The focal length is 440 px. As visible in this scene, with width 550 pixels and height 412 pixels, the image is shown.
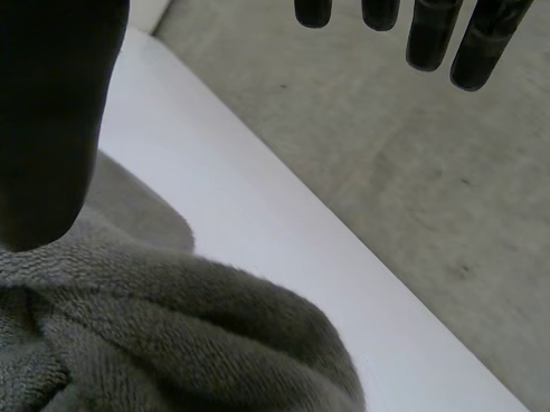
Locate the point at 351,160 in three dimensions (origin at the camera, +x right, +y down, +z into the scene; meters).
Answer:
(0.121, -0.072, 0.687)

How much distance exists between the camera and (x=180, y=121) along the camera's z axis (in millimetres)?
638

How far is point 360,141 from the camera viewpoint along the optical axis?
26.74 inches

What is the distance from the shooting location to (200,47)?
0.882m

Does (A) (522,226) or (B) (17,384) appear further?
(A) (522,226)

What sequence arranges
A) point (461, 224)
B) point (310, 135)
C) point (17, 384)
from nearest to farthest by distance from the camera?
point (17, 384) < point (461, 224) < point (310, 135)

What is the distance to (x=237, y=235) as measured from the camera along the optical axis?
1.578 ft

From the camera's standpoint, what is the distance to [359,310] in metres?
0.499

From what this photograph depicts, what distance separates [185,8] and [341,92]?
0.430 m

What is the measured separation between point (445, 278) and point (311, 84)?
1.231 ft

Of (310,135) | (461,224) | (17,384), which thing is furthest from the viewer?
(310,135)

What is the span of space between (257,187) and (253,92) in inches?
10.32

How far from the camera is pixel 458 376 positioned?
51.0 cm

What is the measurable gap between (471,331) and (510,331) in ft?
0.158

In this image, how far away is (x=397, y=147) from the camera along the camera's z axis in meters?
0.646

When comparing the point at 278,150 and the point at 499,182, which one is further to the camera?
the point at 278,150

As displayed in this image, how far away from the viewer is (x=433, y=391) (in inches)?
18.07

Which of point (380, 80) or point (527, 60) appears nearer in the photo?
point (527, 60)

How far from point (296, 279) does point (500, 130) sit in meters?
0.340

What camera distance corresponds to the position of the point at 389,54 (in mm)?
654

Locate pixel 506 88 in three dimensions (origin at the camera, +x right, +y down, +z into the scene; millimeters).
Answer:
(307, -155, 561)

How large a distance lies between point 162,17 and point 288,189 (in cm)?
52.7

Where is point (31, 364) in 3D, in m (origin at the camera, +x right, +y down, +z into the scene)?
(-0.093, 0.061, 0.174)
